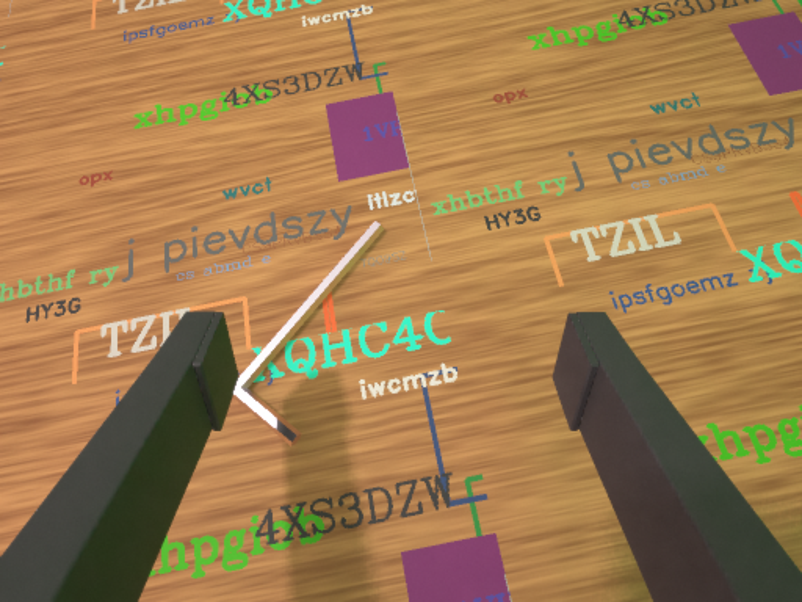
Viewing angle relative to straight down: 22°
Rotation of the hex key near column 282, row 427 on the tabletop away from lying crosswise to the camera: 53°
